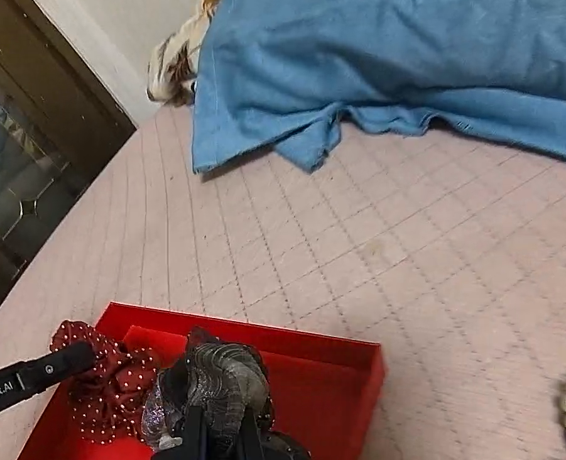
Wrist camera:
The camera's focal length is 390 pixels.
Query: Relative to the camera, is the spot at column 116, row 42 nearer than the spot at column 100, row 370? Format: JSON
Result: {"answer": false}
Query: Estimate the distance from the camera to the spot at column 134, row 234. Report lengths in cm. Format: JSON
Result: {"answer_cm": 45.8}
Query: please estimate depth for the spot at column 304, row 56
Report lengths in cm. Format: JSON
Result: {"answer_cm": 41.8}
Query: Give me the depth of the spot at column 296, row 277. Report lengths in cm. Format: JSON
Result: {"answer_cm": 30.4}
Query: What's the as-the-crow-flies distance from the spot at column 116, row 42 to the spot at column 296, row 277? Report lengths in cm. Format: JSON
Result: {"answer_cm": 101.5}
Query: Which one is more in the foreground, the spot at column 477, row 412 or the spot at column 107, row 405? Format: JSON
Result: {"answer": "spot at column 477, row 412"}
